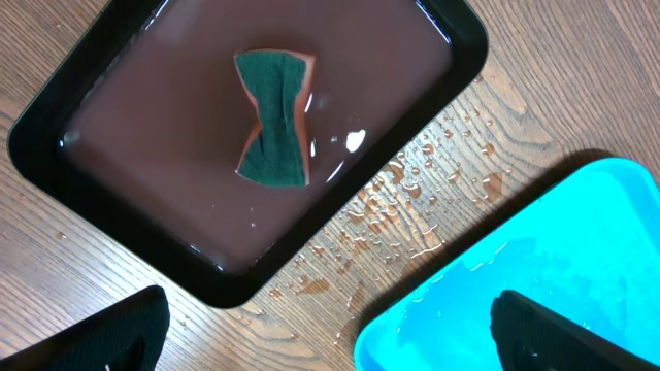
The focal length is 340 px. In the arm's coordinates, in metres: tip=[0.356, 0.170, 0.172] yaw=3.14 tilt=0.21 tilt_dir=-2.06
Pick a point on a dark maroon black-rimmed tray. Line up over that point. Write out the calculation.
Dark maroon black-rimmed tray: pixel (41, 155)
Going straight down, the gripper lands at: (309, 177)
Gap right in the picture ≈ -0.184 m
Gap up in the picture ≈ 0.016 m
Picture right, in the arm's axes = (cos(yaw), sin(yaw)) = (cos(3.14), sin(3.14)) = (-1.000, 0.002)
Picture up, in the arm's axes = (-sin(yaw), cos(yaw)) = (-0.002, -1.000)
Move = gap right * picture right + gap up * picture up = -0.184 * (-1.000, 0.002) + 0.016 * (-0.002, -1.000) = (0.184, -0.016) m
Target = tip + move = (0.356, 0.170) + (0.184, -0.016) = (0.540, 0.154) m
Distance to move = sqrt(0.184^2 + (-0.016)^2) = 0.185 m
Lined up before the move (within 0.02 m)? 0.185 >= 0.02, so no
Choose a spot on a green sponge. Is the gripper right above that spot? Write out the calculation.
Green sponge: pixel (274, 117)
Going straight down, the gripper lands at: (309, 177)
Gap right in the picture ≈ -0.022 m
Gap up in the picture ≈ 0.042 m
Picture right, in the arm's axes = (cos(yaw), sin(yaw)) = (cos(3.14), sin(3.14)) = (-1.000, 0.002)
Picture up, in the arm's axes = (-sin(yaw), cos(yaw)) = (-0.002, -1.000)
Move = gap right * picture right + gap up * picture up = -0.022 * (-1.000, 0.002) + 0.042 * (-0.002, -1.000) = (0.022, -0.042) m
Target = tip + move = (0.356, 0.170) + (0.022, -0.042) = (0.378, 0.128) m
Distance to move = sqrt(0.022^2 + (-0.042)^2) = 0.047 m
Lined up (within 0.02 m)? 0.047 >= 0.02, so no
